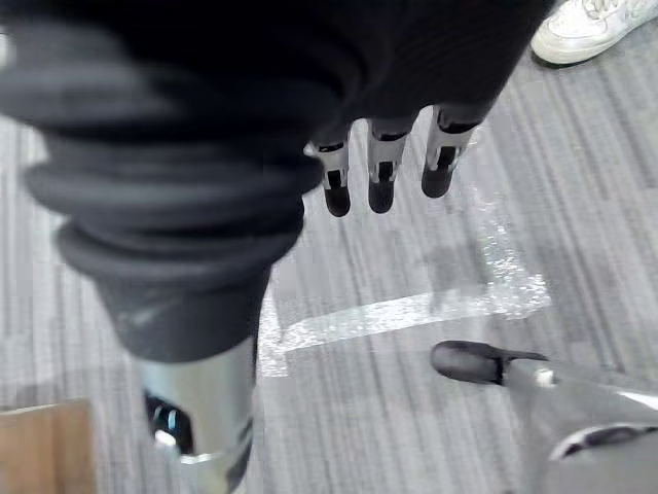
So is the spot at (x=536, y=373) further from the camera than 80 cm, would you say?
no

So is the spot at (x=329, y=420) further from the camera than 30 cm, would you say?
yes

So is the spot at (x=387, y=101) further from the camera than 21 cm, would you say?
no

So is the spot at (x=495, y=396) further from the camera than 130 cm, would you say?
no

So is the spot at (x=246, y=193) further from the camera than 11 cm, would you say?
no

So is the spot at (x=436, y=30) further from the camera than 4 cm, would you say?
yes

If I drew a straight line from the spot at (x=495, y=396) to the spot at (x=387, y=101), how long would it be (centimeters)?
59.8 cm

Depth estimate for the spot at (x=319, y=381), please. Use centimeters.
62.1 cm

